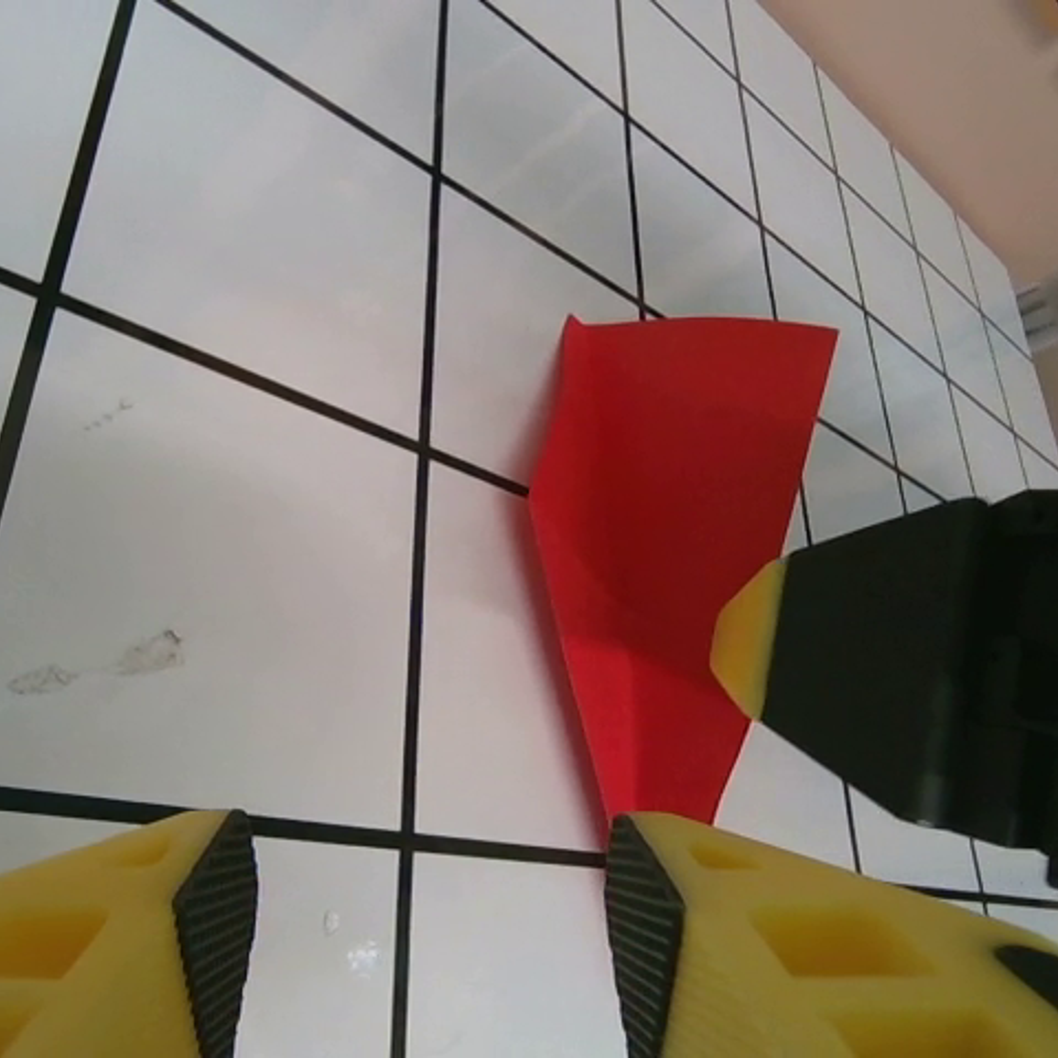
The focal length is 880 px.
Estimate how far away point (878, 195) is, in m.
0.56
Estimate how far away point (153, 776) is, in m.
0.16
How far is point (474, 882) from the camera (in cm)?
20.3
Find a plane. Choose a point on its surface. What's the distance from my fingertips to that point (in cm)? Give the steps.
Where the fingertips would meet: at (432, 851), depth ≈ 9.4 cm
Plane: at (666, 552), depth ≈ 25.2 cm
Forward = object depth - fingertip depth = 25.2 - 9.4 = 15.8 cm
Right of the fingertips ≈ 7.0 cm
Down from the fingertips ≈ -2.9 cm
Straight-line distance = sqrt(forward^2 + right^2 + down^2) = sqrt(15.8^2 + 7.0^2 + (-2.9)^2) = 17.5 cm
